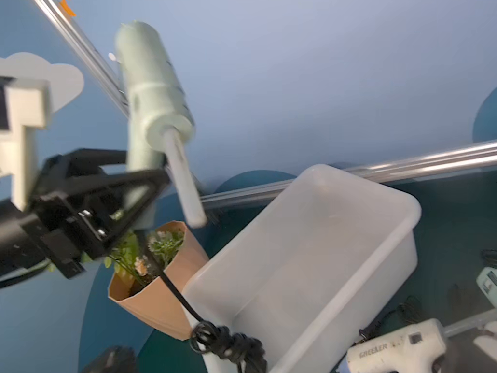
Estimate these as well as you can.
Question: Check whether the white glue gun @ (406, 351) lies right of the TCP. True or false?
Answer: true

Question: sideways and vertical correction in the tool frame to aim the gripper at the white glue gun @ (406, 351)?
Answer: right by 16.3 centimetres, then down by 29.4 centimetres

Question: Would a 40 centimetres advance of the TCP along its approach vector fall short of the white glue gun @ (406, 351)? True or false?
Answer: false

